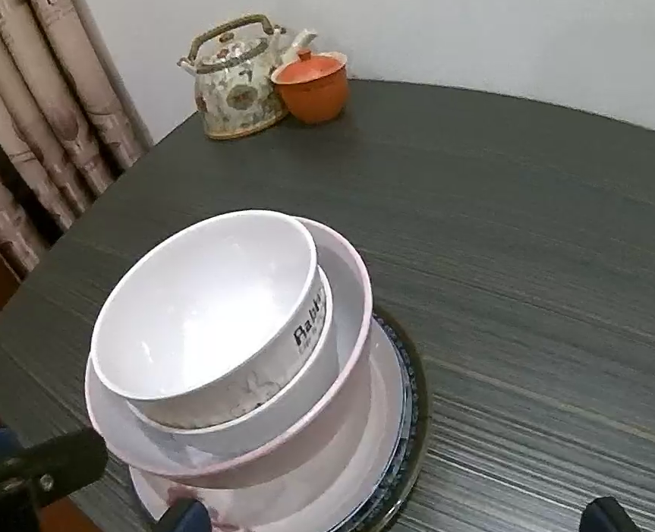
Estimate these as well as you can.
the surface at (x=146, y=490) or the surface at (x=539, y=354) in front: the surface at (x=146, y=490)
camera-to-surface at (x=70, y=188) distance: 913 millimetres
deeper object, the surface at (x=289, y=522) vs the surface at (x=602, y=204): the surface at (x=602, y=204)
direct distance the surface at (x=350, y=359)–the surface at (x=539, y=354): 160 millimetres
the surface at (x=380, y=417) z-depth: 240 millimetres
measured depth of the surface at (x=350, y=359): 191 millimetres
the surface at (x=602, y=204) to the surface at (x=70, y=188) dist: 980 millimetres
